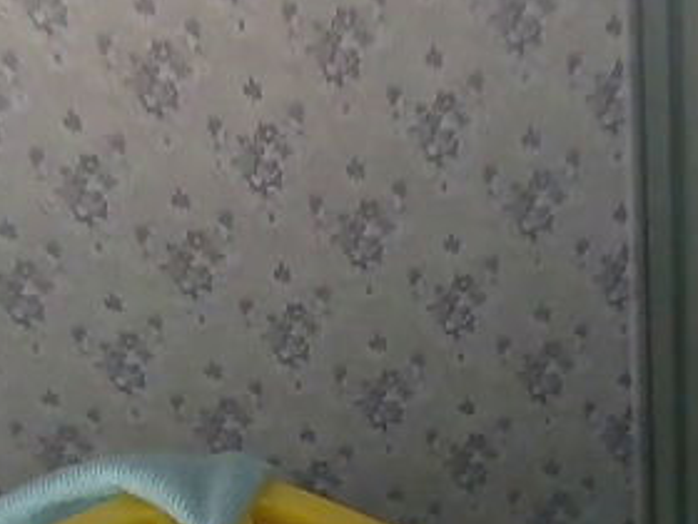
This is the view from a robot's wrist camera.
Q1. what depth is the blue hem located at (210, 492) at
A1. 8.9 cm

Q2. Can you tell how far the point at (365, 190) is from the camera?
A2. 65.0 cm

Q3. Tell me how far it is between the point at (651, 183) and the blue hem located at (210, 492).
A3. 61.6 cm

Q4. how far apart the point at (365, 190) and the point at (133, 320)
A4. 17.9 cm

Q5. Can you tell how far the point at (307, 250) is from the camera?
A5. 66.0 cm

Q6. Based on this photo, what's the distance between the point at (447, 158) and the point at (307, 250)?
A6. 11.0 cm

